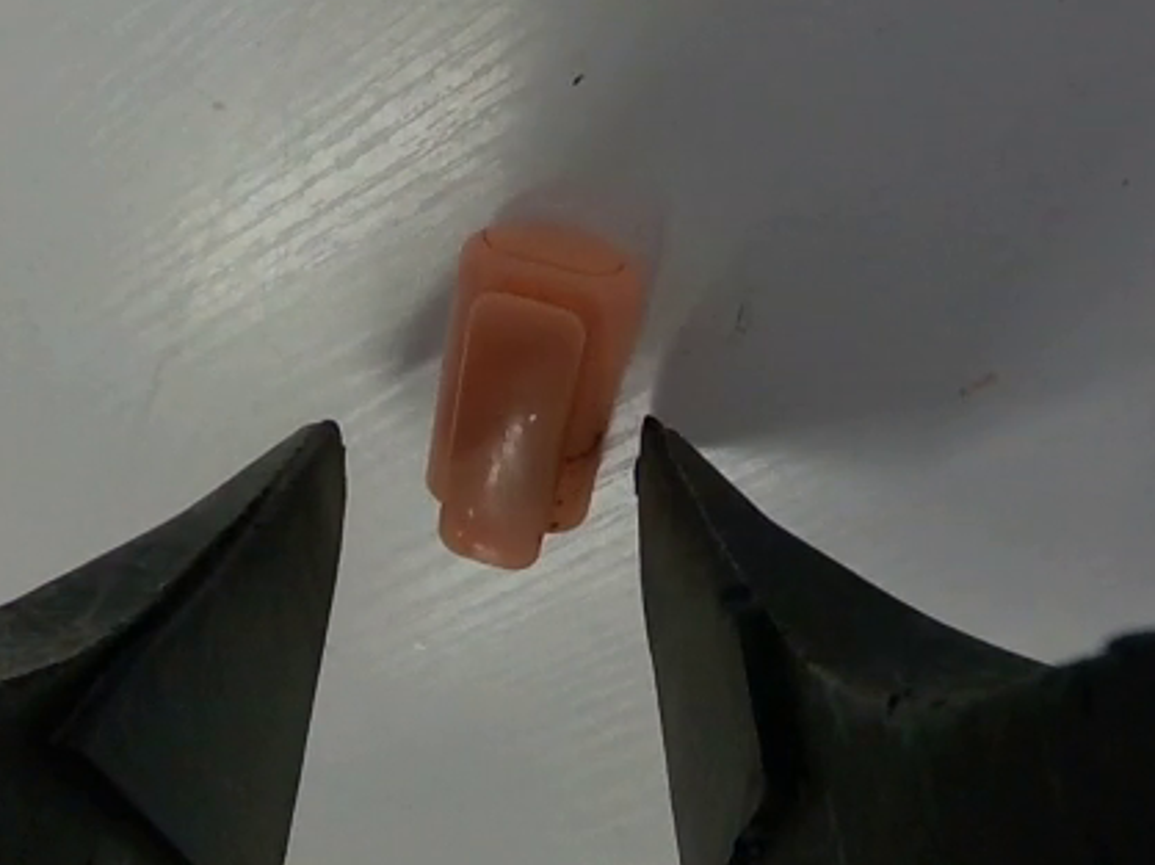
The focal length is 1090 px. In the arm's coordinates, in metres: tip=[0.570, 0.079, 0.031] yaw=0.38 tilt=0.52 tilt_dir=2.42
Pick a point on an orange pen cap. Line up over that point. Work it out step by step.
Orange pen cap: at (548, 299)
Going straight down, the gripper lands at: (486, 455)
Offset right in the image ≈ 0.008 m
Offset up in the image ≈ 0.024 m
Image right, in the arm's axes = (cos(yaw), sin(yaw)) = (cos(0.38), sin(0.38)) = (0.929, 0.371)
Image up, in the arm's axes = (-sin(yaw), cos(yaw)) = (-0.371, 0.929)
Move = offset right · image right + offset up · image up = 0.008 · (0.929, 0.371) + 0.024 · (-0.371, 0.929) = (-0.001, 0.025) m
Target = tip + move = (0.570, 0.079) + (-0.001, 0.025) = (0.569, 0.104) m
Distance to move = √((-0.001)² + 0.025²) = 0.025 m
Lined up already (within 0.02 m)? 0.025 ≥ 0.02, so no
